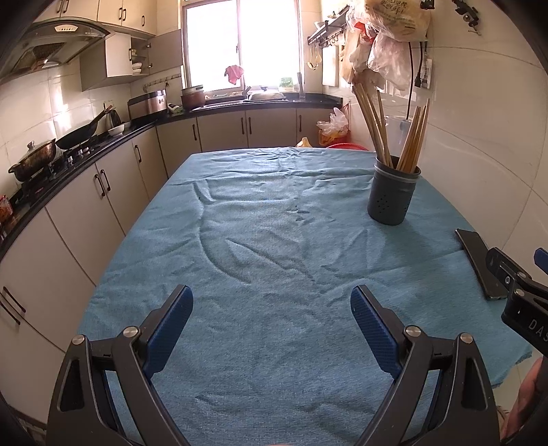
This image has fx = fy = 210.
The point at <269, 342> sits eighteen centimetres from the camera.
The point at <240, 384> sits fifteen centimetres from the camera.
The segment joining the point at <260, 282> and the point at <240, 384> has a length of twelve centimetres.
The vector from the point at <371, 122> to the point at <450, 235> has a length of twenty-five centimetres.
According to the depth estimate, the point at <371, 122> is twenty-seven centimetres from the camera.
